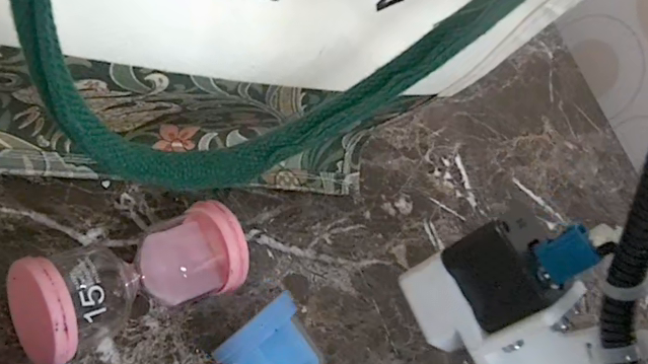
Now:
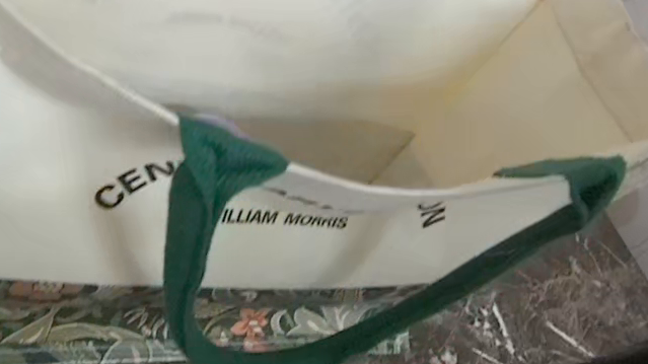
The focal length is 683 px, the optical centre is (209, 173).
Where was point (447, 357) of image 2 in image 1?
[402, 204]
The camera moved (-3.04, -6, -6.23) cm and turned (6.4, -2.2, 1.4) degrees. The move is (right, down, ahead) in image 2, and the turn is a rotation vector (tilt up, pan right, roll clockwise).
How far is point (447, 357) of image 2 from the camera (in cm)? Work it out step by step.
Match in image 1: (402, 204)
Lens distortion: small, but non-square pixels can throw off triangulation
Estimated depth ≈ 48.7 cm
